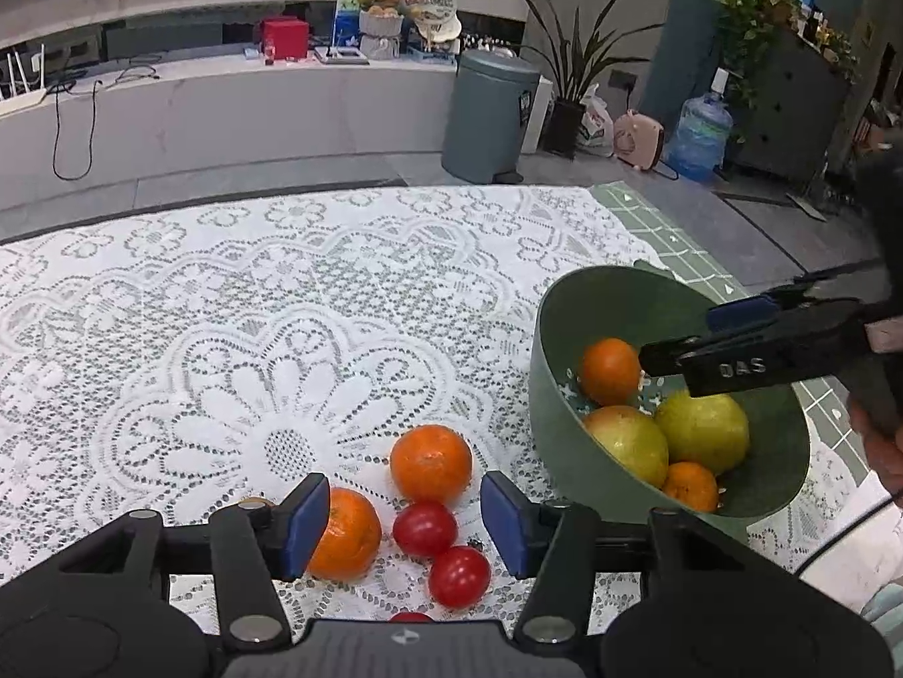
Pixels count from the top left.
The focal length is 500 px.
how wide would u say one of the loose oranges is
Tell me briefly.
Probably around 1.7 inches.
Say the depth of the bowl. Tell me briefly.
Roughly 12.2 inches from the viewpoint.
